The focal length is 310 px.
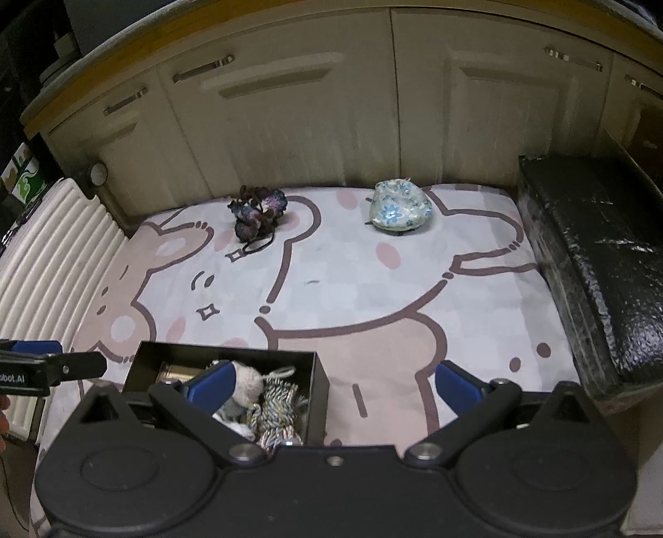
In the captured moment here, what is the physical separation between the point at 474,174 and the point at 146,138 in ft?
1.847

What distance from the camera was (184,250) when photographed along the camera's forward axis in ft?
1.506

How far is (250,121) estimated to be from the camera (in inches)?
15.92

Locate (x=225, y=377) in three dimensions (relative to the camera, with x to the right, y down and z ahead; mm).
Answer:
(-44, 35, 112)

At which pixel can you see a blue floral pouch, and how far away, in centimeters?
(400, 205), 40.6 centimeters

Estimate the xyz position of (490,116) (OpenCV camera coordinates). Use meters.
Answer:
(0.218, -0.245, 0.354)

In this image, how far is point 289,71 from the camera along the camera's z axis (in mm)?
338

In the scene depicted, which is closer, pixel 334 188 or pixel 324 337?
pixel 324 337

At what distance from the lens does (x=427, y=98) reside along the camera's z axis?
0.353m

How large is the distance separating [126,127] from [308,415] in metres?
0.547

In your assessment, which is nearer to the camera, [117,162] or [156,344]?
[156,344]

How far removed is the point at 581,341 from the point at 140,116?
2.281 feet

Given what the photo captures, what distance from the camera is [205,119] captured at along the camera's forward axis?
39.9 cm

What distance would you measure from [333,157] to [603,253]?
1.310 feet

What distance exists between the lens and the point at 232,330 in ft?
1.137

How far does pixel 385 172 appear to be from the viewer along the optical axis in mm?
465

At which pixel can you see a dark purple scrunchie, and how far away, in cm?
(257,215), 42.1 cm

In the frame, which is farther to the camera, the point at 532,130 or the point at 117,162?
the point at 117,162

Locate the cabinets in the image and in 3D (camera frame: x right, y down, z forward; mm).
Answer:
[290, 104], at (-68, -260, 381)

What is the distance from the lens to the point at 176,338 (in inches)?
13.77
